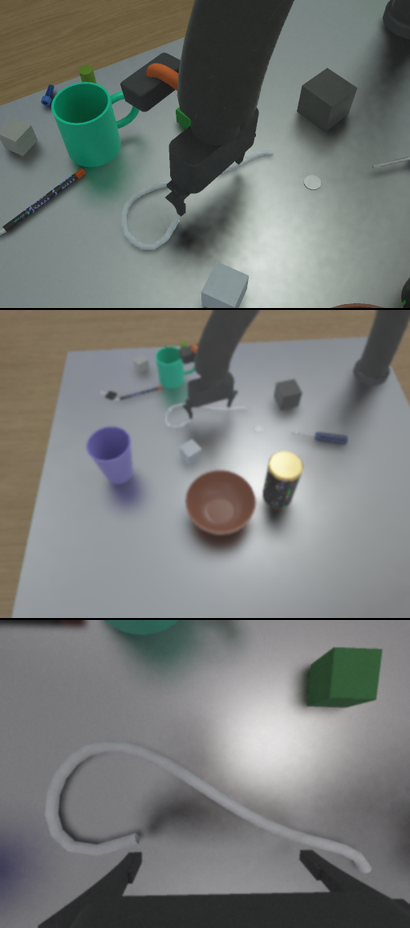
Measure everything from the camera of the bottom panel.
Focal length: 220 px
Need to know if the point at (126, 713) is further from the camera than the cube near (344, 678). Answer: yes
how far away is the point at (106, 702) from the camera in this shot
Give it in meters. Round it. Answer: around 0.13 meters
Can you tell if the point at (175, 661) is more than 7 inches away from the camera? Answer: no
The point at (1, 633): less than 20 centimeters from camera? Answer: yes
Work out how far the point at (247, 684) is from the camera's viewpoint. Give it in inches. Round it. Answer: around 5 inches
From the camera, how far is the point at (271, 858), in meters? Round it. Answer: around 0.15 meters
